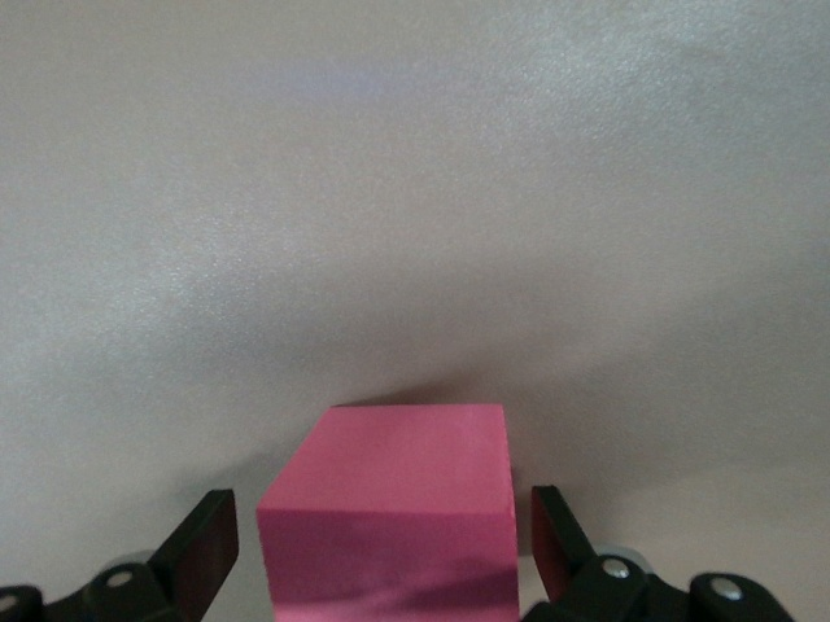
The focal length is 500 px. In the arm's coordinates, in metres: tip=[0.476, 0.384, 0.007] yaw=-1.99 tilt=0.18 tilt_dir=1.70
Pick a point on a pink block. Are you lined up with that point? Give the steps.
Pink block: at (387, 518)
Where the gripper would land: (385, 495)
Offset right in the image ≈ 0.012 m
Offset up in the image ≈ 0.025 m (measured parallel to the ground, though from here the point appears below the landing spot)
Image right, in the arm's axes = (cos(yaw), sin(yaw)) = (cos(-1.99), sin(-1.99)) = (-0.407, -0.913)
Image up, in the arm's axes = (-sin(yaw), cos(yaw)) = (0.913, -0.407)
Move = offset right · image right + offset up · image up = 0.012 · (-0.407, -0.913) + 0.025 · (0.913, -0.407) = (0.018, -0.021) m
Goal = tip + move = (0.476, 0.384) + (0.018, -0.021) = (0.494, 0.363) m
Distance to move = √(0.018² + (-0.021)²) = 0.028 m
Lined up (within 0.02 m)? 0.028 ≥ 0.02, so no
